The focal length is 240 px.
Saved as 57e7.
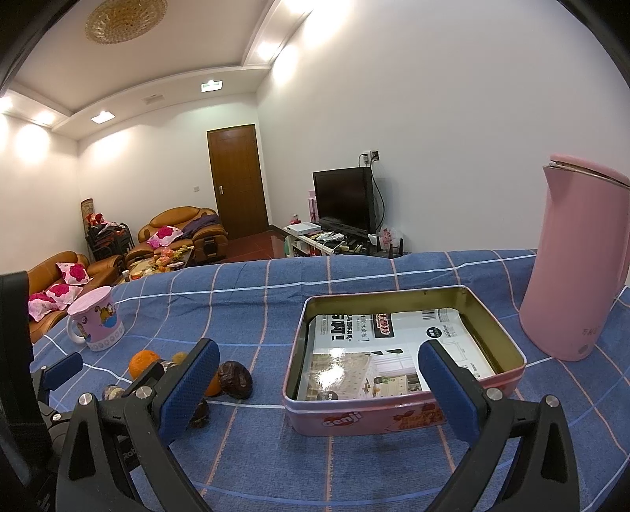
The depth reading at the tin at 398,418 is 15 cm.
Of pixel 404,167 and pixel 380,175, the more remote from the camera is pixel 380,175.
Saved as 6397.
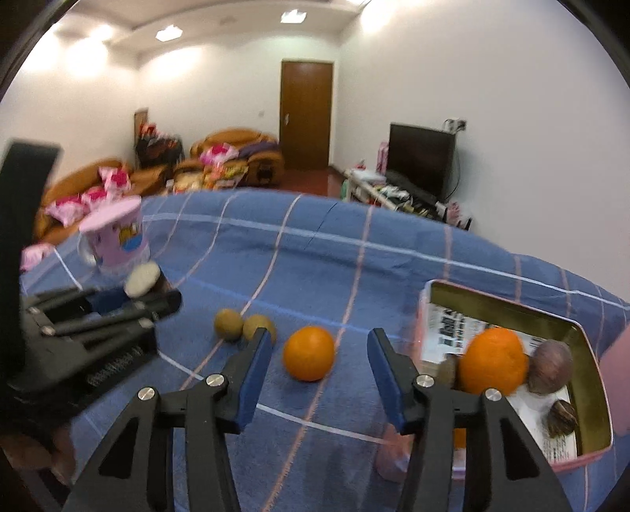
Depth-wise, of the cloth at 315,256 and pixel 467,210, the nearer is the cloth at 315,256.
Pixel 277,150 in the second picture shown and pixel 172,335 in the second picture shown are 355 cm apart.
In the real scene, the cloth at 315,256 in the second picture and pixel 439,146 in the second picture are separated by 142 cm, point to point.
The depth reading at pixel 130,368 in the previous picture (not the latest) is 20 cm.
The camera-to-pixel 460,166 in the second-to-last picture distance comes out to 97 cm.
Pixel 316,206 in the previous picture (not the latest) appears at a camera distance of 231 cm.
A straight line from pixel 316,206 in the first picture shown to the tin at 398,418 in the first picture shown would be 229 cm long.
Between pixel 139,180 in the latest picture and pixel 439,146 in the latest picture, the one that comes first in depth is pixel 439,146 in the latest picture.
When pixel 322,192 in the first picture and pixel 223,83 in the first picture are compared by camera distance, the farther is pixel 223,83 in the first picture.
